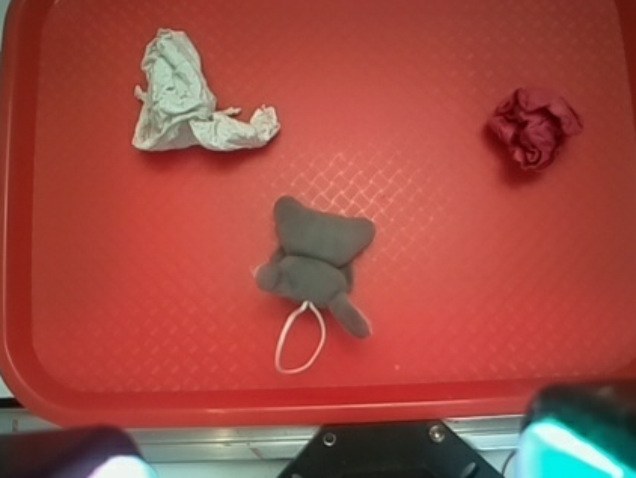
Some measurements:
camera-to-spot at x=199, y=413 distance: 27.1 cm
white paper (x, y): x=192, y=101
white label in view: false
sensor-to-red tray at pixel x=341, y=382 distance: 28.1 cm
